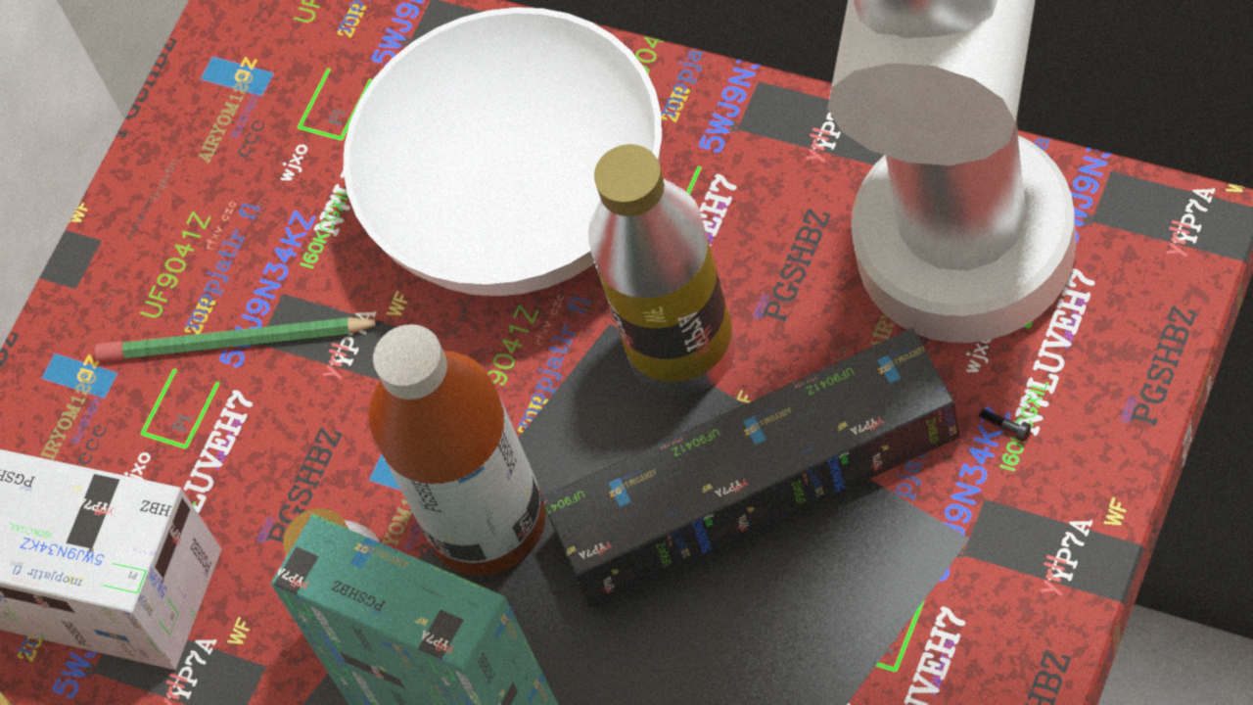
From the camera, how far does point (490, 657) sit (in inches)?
50.74

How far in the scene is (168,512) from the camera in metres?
1.443

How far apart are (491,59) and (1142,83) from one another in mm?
401

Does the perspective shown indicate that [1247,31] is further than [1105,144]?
No

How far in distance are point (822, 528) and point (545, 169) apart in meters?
0.250

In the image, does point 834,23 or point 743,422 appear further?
point 834,23

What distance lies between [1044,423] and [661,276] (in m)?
0.204

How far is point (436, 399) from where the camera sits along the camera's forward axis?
1.359 metres

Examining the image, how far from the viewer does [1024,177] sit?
58.79 inches

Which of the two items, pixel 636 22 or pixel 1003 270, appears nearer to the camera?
pixel 1003 270

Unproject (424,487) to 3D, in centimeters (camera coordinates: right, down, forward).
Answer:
(-9.1, 6.1, 139.7)

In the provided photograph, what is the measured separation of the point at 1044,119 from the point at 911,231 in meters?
0.394

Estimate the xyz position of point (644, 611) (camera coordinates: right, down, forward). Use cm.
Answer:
(0.9, 12.2, 145.6)

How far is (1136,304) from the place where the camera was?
1490mm

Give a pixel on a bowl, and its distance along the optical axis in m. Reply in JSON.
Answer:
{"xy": [495, 147], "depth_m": 1.589}

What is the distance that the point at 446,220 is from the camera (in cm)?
157.1

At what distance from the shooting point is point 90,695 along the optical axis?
1.484m

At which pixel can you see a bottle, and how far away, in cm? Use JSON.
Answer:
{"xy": [454, 453], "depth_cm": 137.5}

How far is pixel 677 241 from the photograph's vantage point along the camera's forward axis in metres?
1.402
